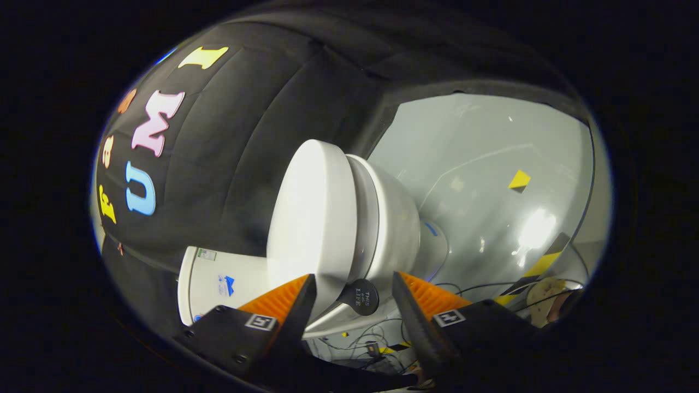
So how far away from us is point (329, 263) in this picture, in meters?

0.152

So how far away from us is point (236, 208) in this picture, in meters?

0.811

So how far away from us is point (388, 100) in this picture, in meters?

0.816

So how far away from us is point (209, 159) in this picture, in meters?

0.613

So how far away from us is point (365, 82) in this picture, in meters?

0.726

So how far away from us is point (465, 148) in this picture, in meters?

0.455

